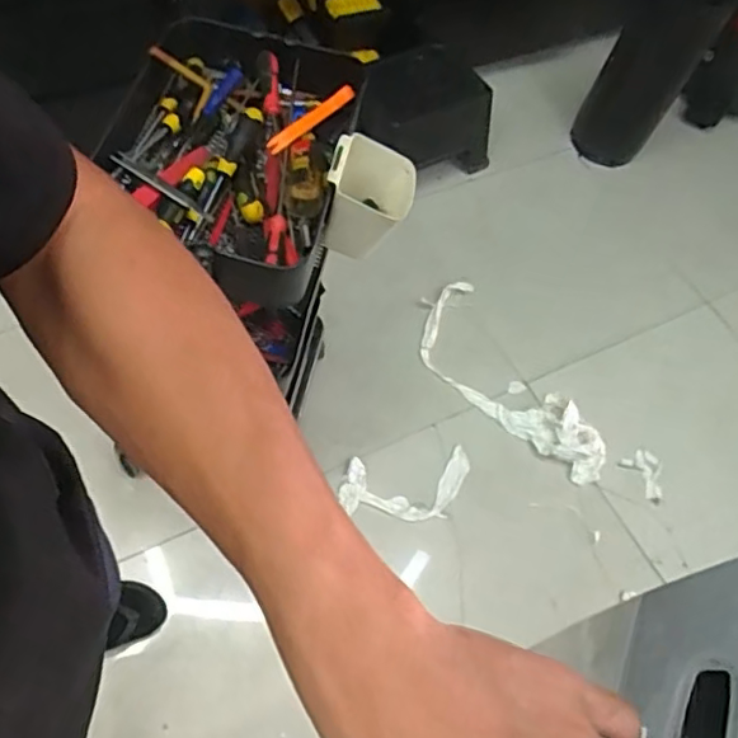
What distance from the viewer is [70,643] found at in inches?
15.03

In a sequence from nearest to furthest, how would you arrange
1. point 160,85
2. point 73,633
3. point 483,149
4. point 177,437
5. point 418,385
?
point 177,437 < point 73,633 < point 160,85 < point 418,385 < point 483,149

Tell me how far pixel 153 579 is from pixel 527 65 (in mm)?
1713

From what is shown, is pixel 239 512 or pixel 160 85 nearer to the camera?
pixel 239 512

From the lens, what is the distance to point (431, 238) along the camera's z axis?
194.3 centimetres

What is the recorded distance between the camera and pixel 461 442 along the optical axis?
165.4cm

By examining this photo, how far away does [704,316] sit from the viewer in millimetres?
1940

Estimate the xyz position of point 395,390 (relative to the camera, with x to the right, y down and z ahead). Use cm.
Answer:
(5.9, 4.9, 169.5)

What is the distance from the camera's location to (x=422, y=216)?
6.472ft

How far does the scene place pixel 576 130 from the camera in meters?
2.159

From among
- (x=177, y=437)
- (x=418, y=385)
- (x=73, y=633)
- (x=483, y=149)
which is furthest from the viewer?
(x=483, y=149)

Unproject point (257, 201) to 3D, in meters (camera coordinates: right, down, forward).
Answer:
(-0.151, -0.226, 0.961)

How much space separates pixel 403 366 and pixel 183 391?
4.775ft

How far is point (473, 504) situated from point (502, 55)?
1364 millimetres

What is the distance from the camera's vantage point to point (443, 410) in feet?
5.534

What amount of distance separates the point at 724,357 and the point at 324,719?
6.037 ft

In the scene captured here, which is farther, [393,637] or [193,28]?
[193,28]

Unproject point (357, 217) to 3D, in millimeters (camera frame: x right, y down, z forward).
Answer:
(-16, -200, 953)

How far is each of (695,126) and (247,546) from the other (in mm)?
2461

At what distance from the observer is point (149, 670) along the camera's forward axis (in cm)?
130.6

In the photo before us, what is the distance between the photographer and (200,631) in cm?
135.9

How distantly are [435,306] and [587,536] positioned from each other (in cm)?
62.0

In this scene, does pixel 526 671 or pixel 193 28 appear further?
pixel 193 28
